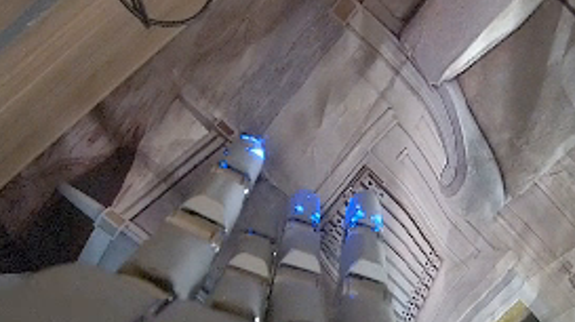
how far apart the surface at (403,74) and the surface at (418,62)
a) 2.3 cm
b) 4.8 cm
a
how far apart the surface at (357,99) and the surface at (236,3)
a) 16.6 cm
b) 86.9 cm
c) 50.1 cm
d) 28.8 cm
a
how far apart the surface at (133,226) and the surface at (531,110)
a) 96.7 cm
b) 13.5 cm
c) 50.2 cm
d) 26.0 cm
c
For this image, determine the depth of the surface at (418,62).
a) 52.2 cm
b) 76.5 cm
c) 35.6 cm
a
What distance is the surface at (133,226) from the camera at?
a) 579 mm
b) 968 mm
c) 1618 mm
a
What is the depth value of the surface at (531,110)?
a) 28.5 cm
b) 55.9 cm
b
